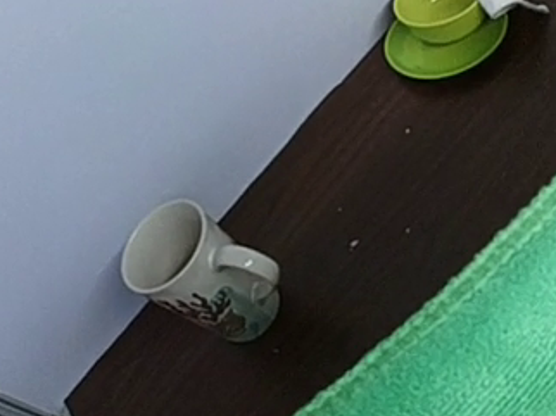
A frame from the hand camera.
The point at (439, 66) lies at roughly sixty-one centimetres from the camera.
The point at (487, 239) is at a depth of forty-nine centimetres.
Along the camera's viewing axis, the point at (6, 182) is fifty-two centimetres out.
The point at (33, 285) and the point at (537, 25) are sixty-two centimetres apart.
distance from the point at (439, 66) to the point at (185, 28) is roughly twenty-eight centimetres
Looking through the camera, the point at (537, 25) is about fifty-eight centimetres away.
